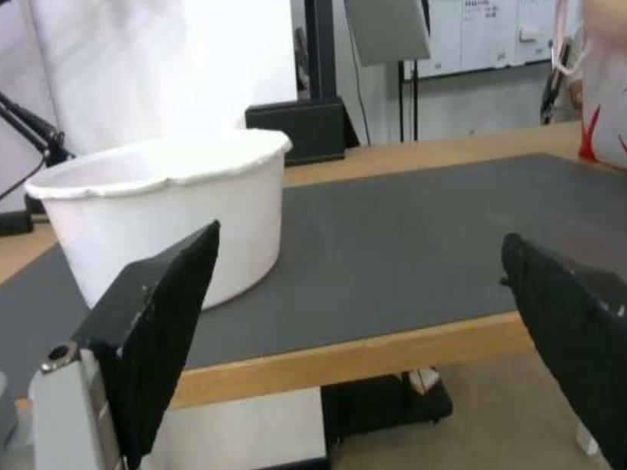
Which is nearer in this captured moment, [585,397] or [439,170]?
[585,397]

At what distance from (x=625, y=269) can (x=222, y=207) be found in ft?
1.148

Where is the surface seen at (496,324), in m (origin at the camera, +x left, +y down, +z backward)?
(-0.144, 0.053, -0.284)

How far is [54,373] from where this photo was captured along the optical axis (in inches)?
2.91

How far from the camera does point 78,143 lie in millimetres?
877

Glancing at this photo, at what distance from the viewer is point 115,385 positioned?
0.081 metres

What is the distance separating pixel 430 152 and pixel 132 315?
75.6cm

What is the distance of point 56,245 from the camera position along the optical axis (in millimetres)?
514

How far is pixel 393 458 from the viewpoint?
1.179 m

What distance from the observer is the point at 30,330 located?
1.099 ft

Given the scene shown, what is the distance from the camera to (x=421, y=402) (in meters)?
1.283

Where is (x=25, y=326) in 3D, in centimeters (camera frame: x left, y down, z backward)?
(25.9, 6.2, -34.1)

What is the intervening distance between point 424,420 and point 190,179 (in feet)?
3.900

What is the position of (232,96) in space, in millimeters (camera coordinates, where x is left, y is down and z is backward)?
(185, -240, -870)

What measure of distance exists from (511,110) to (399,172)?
3088 millimetres

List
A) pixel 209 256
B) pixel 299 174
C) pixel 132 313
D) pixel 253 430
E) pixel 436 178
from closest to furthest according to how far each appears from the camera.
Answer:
pixel 132 313, pixel 209 256, pixel 436 178, pixel 299 174, pixel 253 430

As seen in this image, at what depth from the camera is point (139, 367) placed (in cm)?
8.5

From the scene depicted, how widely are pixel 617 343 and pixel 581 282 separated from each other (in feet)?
0.047

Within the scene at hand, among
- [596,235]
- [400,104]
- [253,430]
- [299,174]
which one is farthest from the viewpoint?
[400,104]

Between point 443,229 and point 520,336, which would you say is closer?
point 520,336

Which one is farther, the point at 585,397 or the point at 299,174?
the point at 299,174

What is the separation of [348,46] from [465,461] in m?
2.437

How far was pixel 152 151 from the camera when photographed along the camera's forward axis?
0.460 metres
